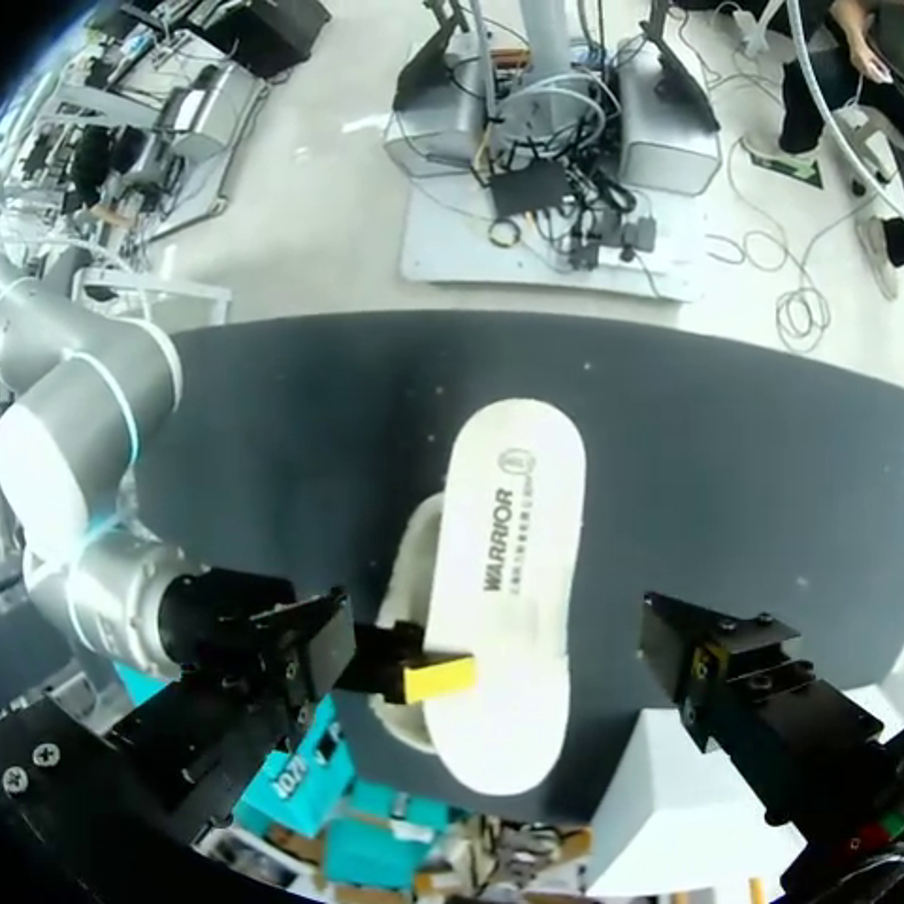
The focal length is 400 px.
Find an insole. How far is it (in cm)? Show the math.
Pixel: (513, 567)
Edge pixels: (430, 590), (569, 601)
Size in the image = √((569 - 430)² + (601 - 590)²) = 139 px
Real size ≈ 6.9 cm
Distance from the camera = focal length · real size / size in the image = 400 · 6.9 / 139 = 19.9 cm
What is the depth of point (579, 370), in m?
0.308
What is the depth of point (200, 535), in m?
0.440
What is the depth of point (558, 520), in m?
0.186
